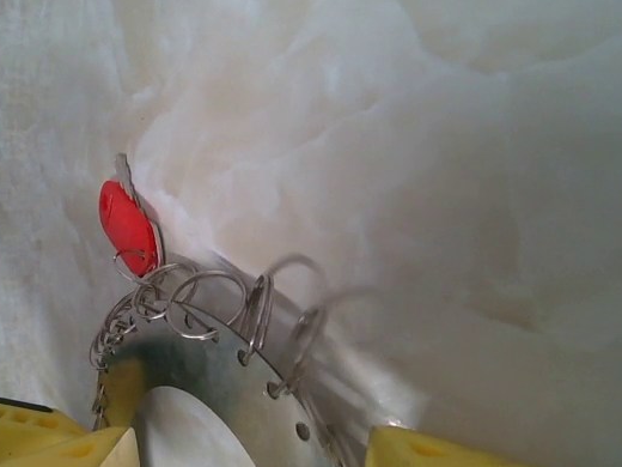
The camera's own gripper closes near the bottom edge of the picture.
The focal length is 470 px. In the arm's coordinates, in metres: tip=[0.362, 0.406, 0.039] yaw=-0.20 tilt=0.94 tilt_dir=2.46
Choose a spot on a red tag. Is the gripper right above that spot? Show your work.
Red tag: at (128, 229)
Going straight down, the gripper lands at: (319, 424)
Offset right in the picture ≈ -0.093 m
Offset up in the picture ≈ 0.044 m
Picture right, in the arm's axes = (cos(yaw), sin(yaw)) = (cos(-0.20), sin(-0.20)) = (0.980, -0.199)
Picture up, in the arm's axes = (-sin(yaw), cos(yaw)) = (0.199, 0.980)
Move = offset right × picture right + offset up × picture up = -0.093 × (0.980, -0.199) + 0.044 × (0.199, 0.980) = (-0.082, 0.062) m
New position = tip + move = (0.362, 0.406) + (-0.082, 0.062) = (0.280, 0.468) m
Distance to move = √((-0.082)² + 0.062²) = 0.103 m
Lined up (within 0.02 m)? 0.103 ≥ 0.02, so no
